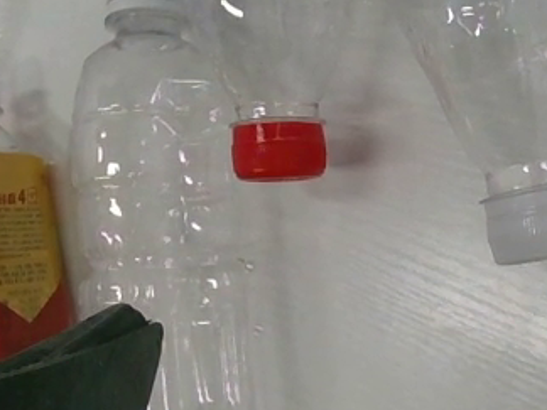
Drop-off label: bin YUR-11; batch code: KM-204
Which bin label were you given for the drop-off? The drop-off bin label is YUR-11.
Find the depth of the white cap seen at (x=542, y=221). Answer in cm. Round it. 18 cm
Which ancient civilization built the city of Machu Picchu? The Inca
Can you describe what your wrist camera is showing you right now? I see several clear, empty-looking bottles lying on a pale surface, two of them pointing their capped ends down the view. One of those has a red cap and the other a whitish one. At the left edge there is an item with a yellow and red label, and a dark gripper finger reaches in at the lower left.
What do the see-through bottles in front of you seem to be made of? Clear plastic
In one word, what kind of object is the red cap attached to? Bottle
For this image, is the camera closer to point (x=46, y=12) or not, when compared with point (x=449, y=198)? Reply YES or NO. NO
Nearer to camera: the red cap seen at (x=277, y=147), or point (x=80, y=156)? the red cap seen at (x=277, y=147)
Point (x=427, y=383) — depth? Answer in cm. Round it. 25 cm
